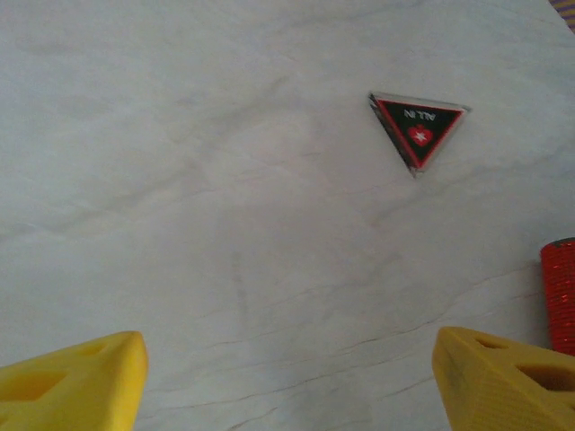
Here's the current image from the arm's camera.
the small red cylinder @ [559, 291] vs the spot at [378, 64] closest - the small red cylinder @ [559, 291]
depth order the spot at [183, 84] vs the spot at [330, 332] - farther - the spot at [183, 84]
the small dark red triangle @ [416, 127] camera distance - 9.0 inches
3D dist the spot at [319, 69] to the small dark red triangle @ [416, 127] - 3.2 inches
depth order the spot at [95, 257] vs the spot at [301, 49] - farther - the spot at [301, 49]
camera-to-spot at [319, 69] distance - 9.9 inches
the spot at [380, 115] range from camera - 9.3 inches
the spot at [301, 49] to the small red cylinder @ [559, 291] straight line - 8.6 inches
